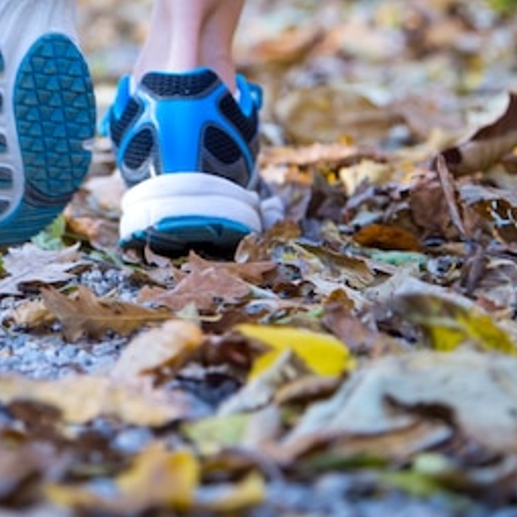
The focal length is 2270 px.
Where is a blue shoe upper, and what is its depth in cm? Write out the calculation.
Position in the image: (186, 127)
Opposite edges: (104, 125), (257, 129)
Size in the image = √((257 − 104)² + (129 − 125)²) = 153 px
True size ≈ 8.7 cm
Depth = focal length × true size / size in the image = 2270 × 8.7 / 153 = 129.1 cm
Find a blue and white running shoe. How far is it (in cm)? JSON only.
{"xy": [7, 3], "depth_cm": 117.9}
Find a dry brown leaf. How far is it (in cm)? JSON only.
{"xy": [92, 397], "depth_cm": 99.1}
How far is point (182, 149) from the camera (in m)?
1.285
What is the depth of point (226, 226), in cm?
127.6
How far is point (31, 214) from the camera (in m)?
1.216
